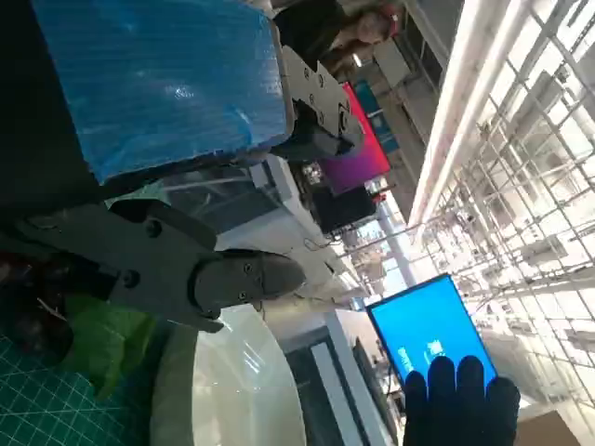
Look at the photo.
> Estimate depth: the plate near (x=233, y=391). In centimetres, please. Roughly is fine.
~44 centimetres.
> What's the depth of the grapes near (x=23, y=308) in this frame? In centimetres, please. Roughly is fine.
~21 centimetres.
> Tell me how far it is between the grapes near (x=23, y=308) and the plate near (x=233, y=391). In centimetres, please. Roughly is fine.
~28 centimetres.
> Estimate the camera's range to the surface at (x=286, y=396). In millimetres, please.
~460 millimetres.
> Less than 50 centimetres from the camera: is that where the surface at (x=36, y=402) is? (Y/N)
Y.
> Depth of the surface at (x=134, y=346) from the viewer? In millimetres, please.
~248 millimetres.
